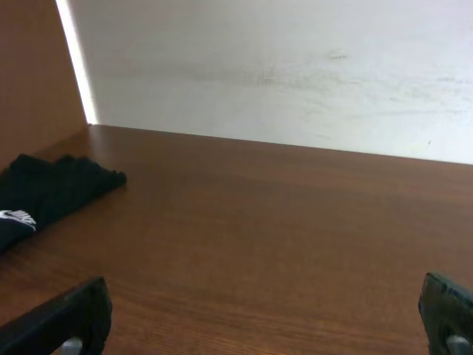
* **the black soft-fabric garment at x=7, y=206 side relative to gripper (left/right):** Left.
* **the black soft-fabric garment forward distance from tips along the tool axis:** 25.4 centimetres.
